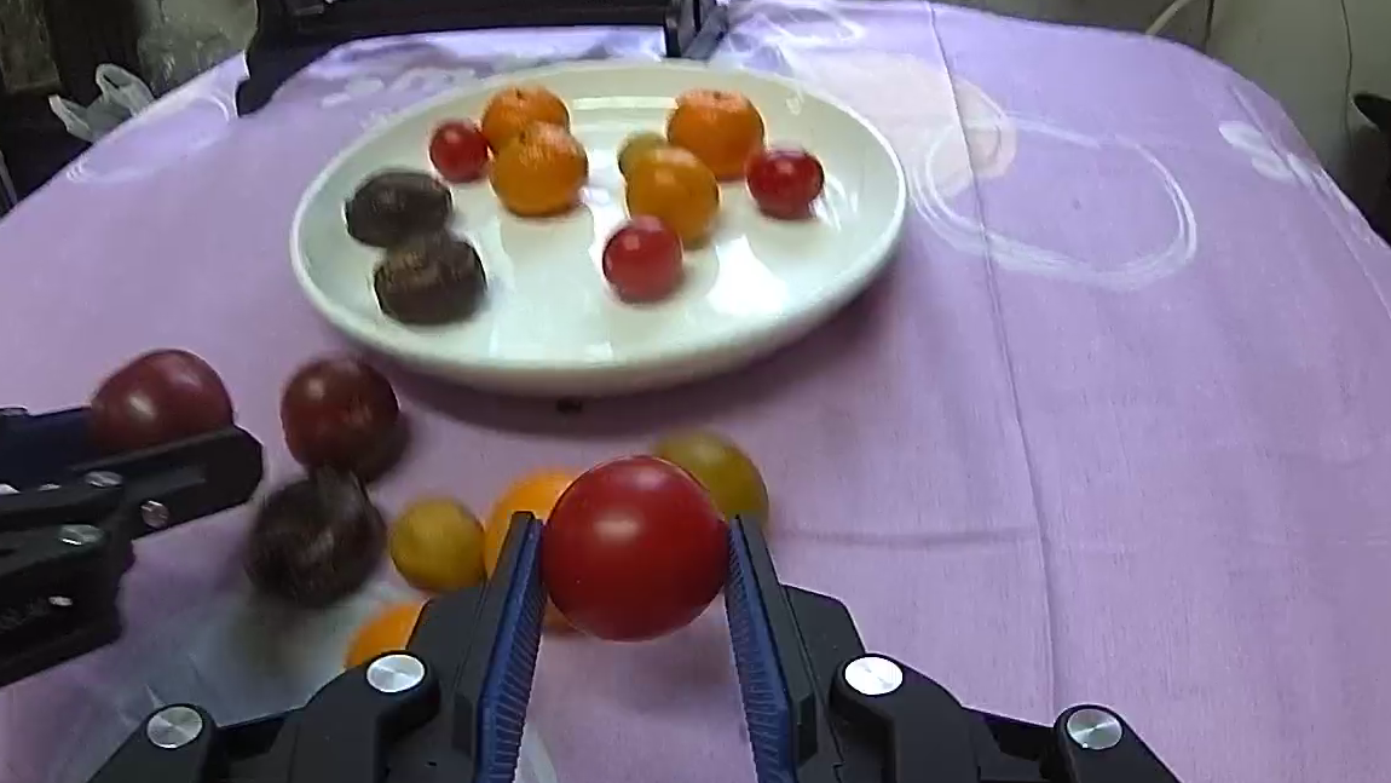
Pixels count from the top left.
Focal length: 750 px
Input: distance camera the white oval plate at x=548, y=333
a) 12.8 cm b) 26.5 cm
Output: b)
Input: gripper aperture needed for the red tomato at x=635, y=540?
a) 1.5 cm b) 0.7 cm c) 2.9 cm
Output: c)
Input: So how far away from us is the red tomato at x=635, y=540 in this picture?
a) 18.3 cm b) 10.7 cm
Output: b)
